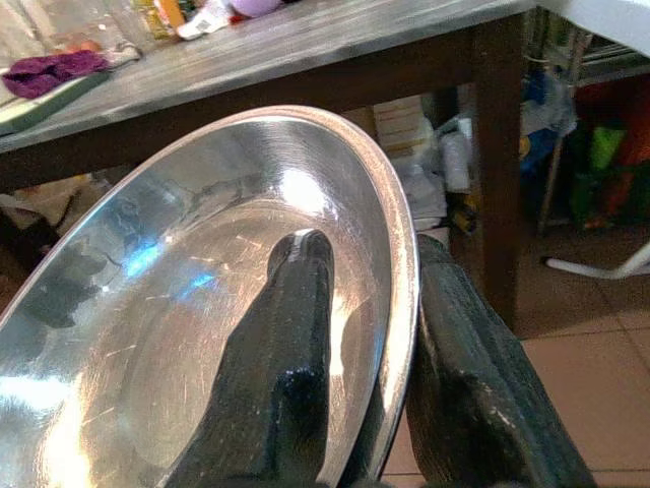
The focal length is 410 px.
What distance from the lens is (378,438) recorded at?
0.062 meters

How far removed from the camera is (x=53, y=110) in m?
0.756

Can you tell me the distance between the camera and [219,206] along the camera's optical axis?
18.4cm

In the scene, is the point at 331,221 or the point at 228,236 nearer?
the point at 331,221

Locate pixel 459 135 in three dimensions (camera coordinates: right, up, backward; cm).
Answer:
(34.4, 26.1, -105.3)

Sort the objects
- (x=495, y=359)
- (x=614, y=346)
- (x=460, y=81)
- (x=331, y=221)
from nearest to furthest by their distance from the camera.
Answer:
(x=495, y=359) < (x=331, y=221) < (x=460, y=81) < (x=614, y=346)

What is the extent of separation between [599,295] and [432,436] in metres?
1.113

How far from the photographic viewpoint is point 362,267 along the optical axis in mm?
124

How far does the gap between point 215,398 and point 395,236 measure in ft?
0.146

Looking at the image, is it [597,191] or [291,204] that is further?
[597,191]

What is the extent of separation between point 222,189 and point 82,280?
0.073m

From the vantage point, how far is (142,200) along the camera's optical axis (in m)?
0.182

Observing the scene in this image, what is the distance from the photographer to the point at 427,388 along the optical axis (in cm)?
6.7

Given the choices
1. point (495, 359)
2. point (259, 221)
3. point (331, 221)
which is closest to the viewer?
point (495, 359)

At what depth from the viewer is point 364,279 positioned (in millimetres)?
122

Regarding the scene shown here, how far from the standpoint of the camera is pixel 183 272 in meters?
0.184

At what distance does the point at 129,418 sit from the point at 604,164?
3.478ft

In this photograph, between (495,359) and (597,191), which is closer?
(495,359)

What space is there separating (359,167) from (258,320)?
0.195ft

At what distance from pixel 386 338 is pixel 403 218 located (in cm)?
2.8

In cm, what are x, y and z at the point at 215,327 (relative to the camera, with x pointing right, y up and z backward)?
(-4.2, -3.4, -16.0)

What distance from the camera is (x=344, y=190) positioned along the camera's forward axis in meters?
0.134

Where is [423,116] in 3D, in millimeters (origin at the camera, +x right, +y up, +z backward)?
(264, 326, -1107)
